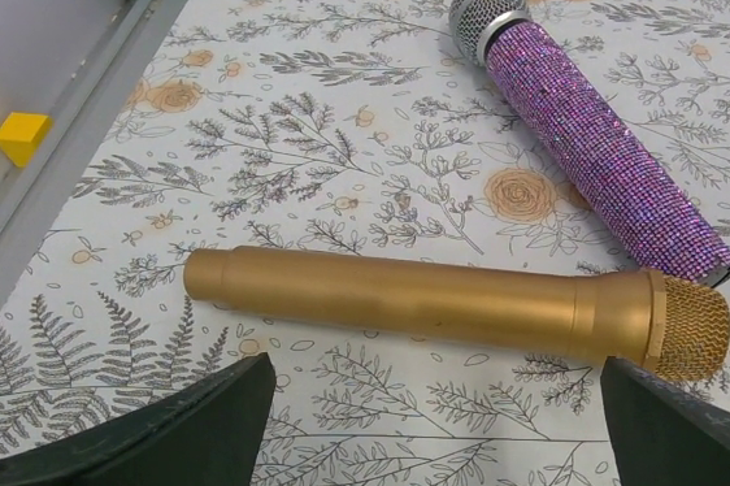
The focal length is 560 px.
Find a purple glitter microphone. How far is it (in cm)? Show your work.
Location: (651, 217)
Edges: (558, 162), (616, 114)
Size in pixels = √((616 − 558)² + (162 − 114)²) = 75 px
Actual size ≈ 3.7 cm
Depth = focal length × actual size ÷ size in pixels = 560 × 3.7 ÷ 75 = 27.6 cm
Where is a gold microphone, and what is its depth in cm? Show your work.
Location: (647, 317)
Edges: (198, 250), (729, 335)
Size in pixels = √((729 − 198)² + (335 − 250)²) = 538 px
Actual size ≈ 23.0 cm
Depth = focal length × actual size ÷ size in pixels = 560 × 23.0 ÷ 538 = 23.9 cm
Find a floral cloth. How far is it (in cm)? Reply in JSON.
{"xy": [314, 133], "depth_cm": 33.1}
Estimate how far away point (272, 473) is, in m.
0.23
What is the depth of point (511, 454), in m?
0.23
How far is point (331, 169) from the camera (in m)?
0.32
